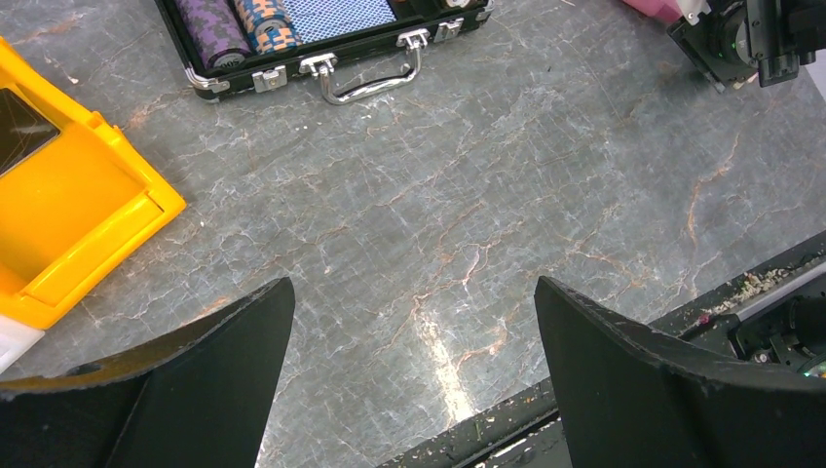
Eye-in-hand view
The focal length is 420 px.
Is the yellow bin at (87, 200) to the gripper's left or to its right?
Looks like left.

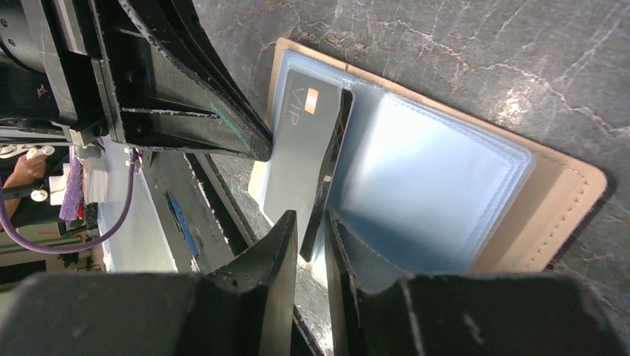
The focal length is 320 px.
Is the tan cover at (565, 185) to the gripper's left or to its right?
Looks like right.

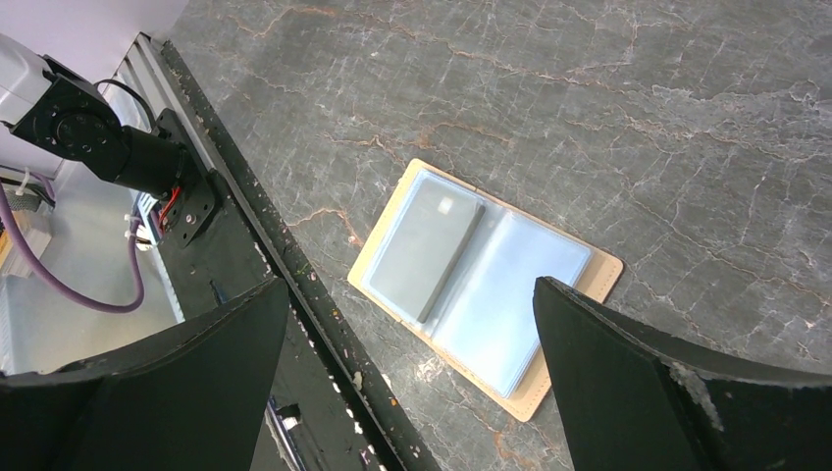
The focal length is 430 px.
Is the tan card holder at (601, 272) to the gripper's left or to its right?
Looks like right.

